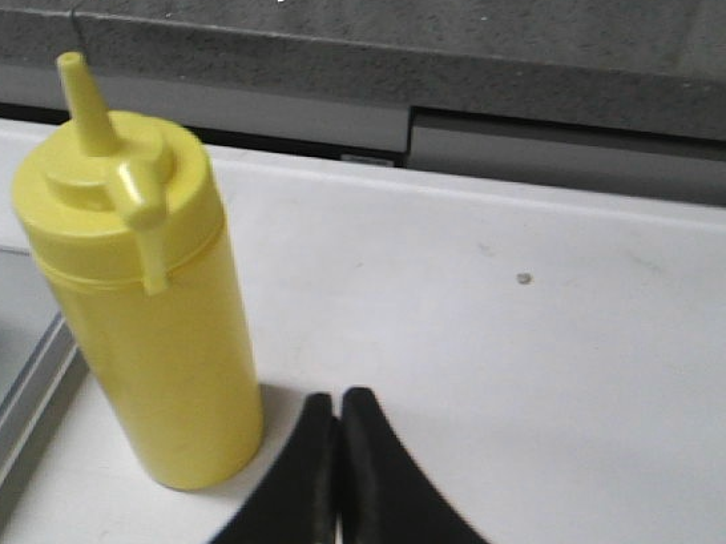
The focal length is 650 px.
Tell me how far into the scene the spot at pixel <556, 5> sits, measured from the camera. ~43.7 cm
Is the separation between the spot at pixel <689, 430> and the camera under 40 cm? Return a boolean. true
depth of the spot at pixel <376, 190> ~44.9 cm
what is distance of the spot at pixel <283, 337> to the camera ~36.0 cm
Identify the one closer to the camera: the spot at pixel <406, 463> or the spot at pixel <91, 80>. the spot at pixel <406, 463>
Tell me the distance from the viewpoint to the spot at pixel <416, 361>. ~35.2 cm
